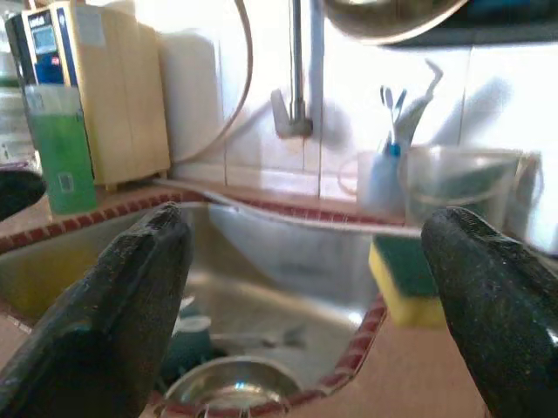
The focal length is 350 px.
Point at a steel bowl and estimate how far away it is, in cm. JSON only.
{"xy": [237, 380], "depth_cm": 36.9}
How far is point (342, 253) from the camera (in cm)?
45.2
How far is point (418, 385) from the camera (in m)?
0.18
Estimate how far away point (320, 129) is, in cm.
53.3
